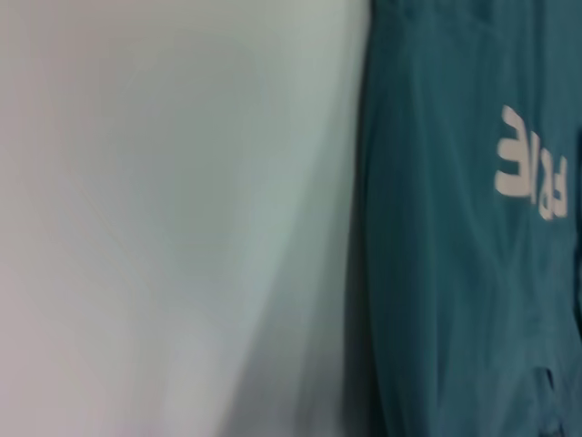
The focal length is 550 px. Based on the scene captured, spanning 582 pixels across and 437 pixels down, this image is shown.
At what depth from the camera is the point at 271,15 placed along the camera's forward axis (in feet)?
0.673
